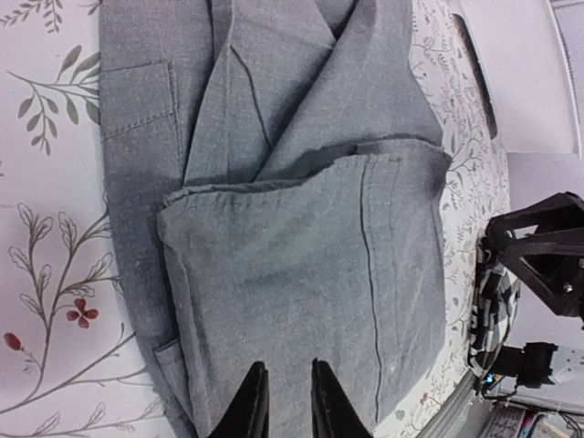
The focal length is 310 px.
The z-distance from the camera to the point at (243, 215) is 13 centimetres.
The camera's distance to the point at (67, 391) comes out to 9 centimetres.
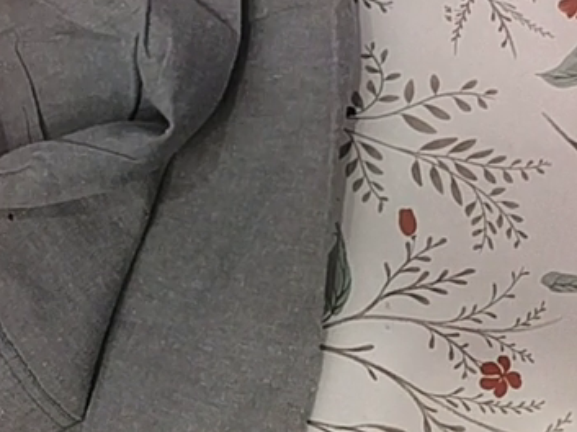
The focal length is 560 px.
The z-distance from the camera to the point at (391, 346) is 19 centimetres.
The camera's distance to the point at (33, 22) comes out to 23 centimetres.
